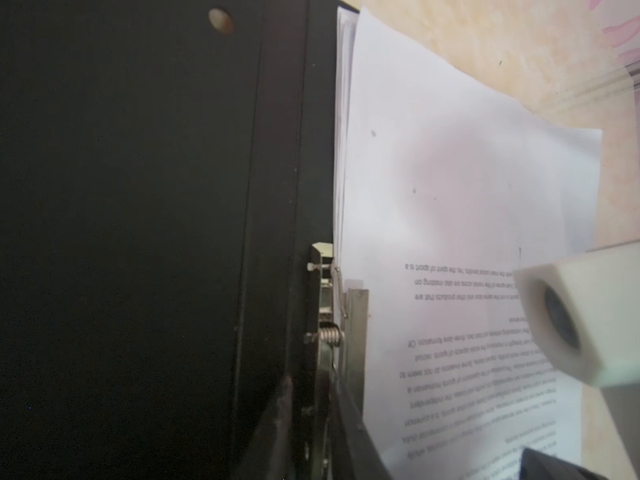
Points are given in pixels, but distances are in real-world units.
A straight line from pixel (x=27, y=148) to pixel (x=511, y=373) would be 9 inches long.
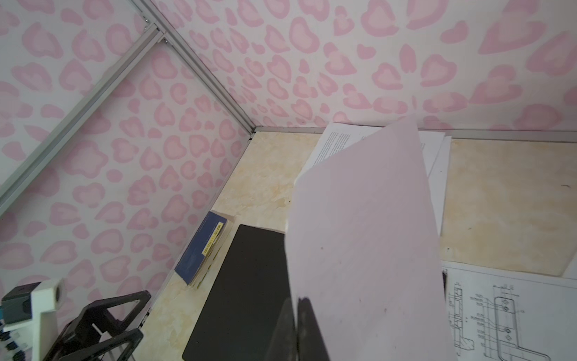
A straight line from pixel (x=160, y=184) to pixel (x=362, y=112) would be 24 inches long.
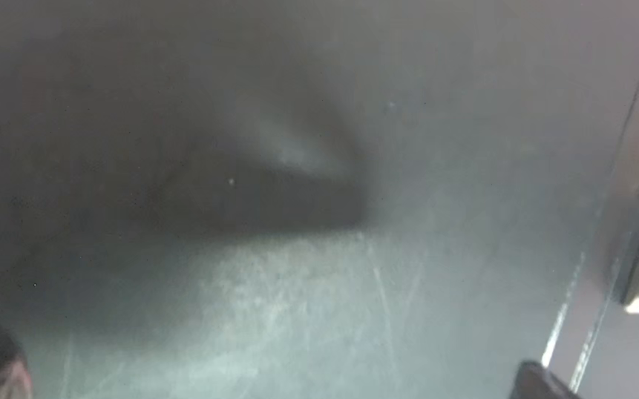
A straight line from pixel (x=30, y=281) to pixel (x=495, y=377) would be 5 inches long.
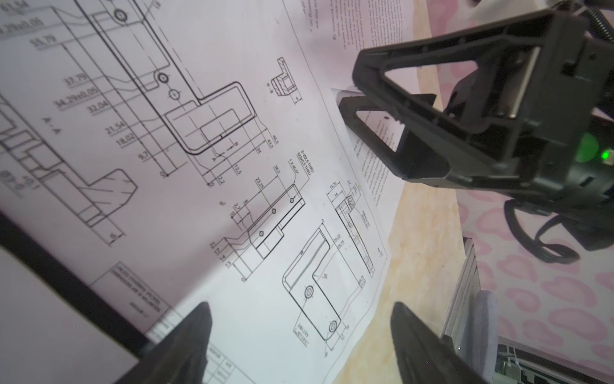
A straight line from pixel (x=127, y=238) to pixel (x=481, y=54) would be 7 inches long.
